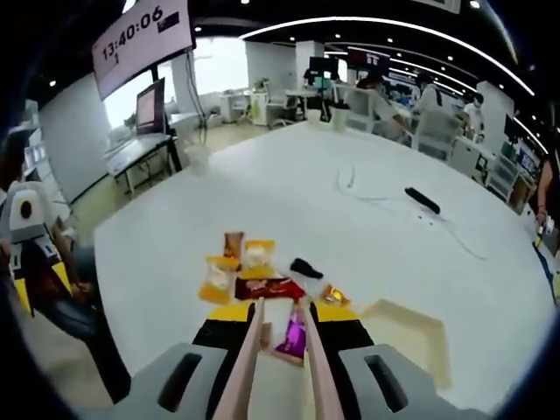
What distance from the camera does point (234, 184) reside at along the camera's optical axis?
1.527 ft

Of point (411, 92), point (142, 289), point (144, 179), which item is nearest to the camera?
point (142, 289)

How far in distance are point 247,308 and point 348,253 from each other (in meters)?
0.241

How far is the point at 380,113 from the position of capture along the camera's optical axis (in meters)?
1.510

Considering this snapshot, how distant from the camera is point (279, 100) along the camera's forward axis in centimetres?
304.8

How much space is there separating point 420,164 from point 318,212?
56.0 cm

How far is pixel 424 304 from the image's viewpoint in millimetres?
204

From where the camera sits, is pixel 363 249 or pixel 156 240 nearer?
pixel 363 249

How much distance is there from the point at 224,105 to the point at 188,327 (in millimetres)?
4712

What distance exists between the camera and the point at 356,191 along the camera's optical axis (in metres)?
0.429

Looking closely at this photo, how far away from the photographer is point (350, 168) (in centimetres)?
51.9

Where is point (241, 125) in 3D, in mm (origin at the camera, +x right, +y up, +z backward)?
(-932, 2058, -3754)

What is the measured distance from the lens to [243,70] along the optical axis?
12.670 ft

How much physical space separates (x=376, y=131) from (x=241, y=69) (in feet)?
14.289

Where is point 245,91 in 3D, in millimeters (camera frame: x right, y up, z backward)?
(-888, 2946, -3570)

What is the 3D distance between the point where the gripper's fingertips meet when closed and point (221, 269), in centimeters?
16.6

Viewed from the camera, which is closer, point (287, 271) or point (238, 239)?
point (287, 271)

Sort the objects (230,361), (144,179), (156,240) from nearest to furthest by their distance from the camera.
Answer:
1. (230,361)
2. (156,240)
3. (144,179)

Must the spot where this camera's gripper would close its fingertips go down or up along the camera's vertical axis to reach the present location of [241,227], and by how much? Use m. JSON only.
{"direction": "up", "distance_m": 0.035}

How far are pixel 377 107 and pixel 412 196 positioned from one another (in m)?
1.622

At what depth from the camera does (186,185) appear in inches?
18.86

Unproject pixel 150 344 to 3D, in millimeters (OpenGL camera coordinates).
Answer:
(-194, -187, -169)

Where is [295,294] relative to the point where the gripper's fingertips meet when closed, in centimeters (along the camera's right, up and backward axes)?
(0.5, -5.1, -10.9)

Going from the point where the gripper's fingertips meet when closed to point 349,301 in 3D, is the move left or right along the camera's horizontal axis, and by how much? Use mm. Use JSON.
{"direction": "right", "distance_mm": 81}

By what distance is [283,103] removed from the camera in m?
3.043

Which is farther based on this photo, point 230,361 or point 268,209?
point 268,209

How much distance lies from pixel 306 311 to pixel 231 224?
0.937ft
